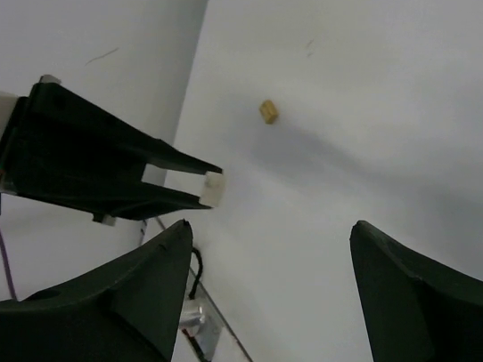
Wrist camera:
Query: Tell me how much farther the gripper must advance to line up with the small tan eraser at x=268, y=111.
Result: 34.3cm.
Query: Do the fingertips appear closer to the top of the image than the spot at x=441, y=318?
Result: Yes.
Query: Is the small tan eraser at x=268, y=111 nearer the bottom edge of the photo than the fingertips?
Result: No.
